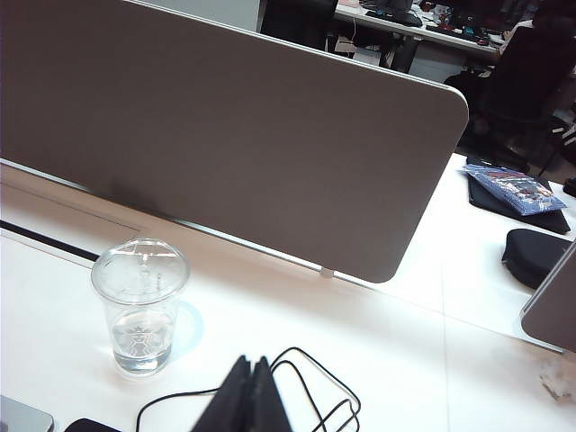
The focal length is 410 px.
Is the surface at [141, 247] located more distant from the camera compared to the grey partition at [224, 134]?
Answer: Nope
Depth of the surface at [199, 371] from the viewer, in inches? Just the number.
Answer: 19.9
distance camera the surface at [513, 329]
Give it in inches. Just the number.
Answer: 26.4
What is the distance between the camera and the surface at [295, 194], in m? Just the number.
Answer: 0.604
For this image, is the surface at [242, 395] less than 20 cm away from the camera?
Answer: Yep
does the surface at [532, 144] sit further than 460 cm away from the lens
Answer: Nope
